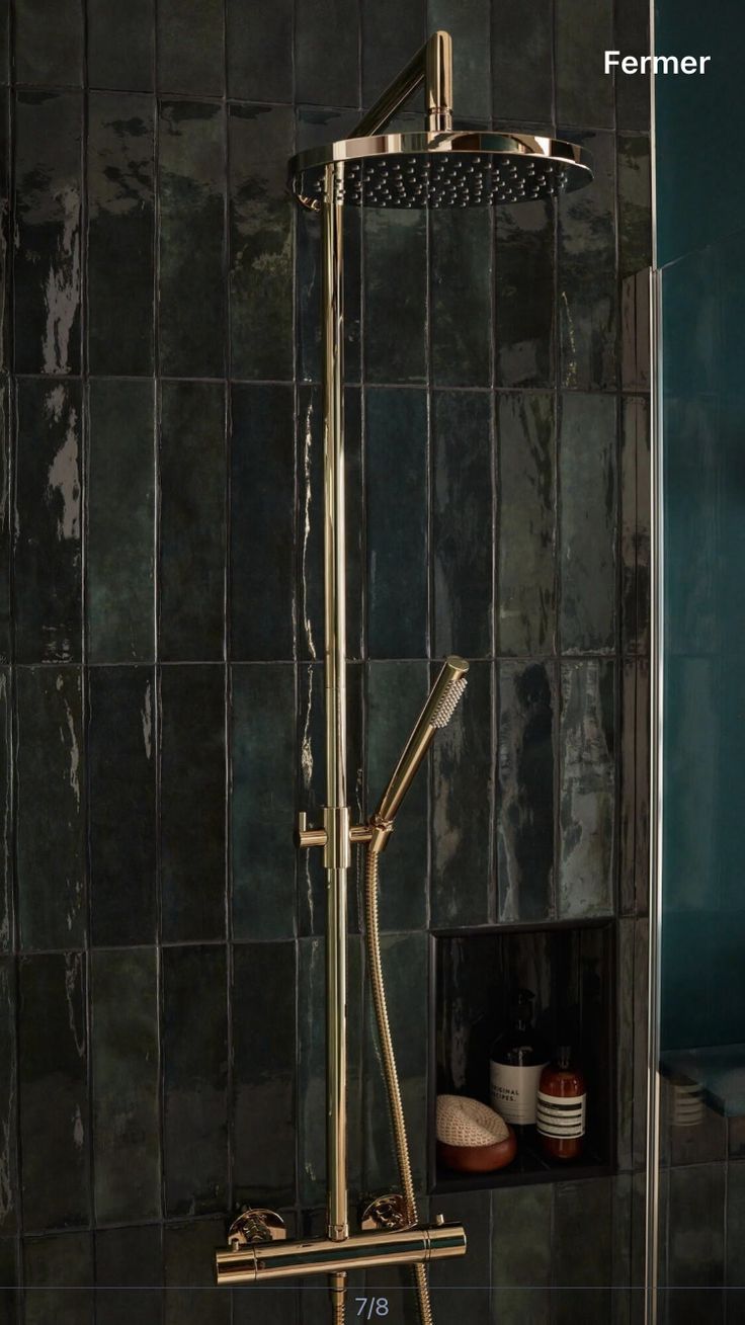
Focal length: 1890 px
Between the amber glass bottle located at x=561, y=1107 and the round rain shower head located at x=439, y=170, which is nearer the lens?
the round rain shower head
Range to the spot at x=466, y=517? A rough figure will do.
2.0 m
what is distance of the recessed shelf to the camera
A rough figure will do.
2.2 m
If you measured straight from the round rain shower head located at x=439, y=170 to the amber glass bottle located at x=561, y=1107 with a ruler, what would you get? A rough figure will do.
1.0 m
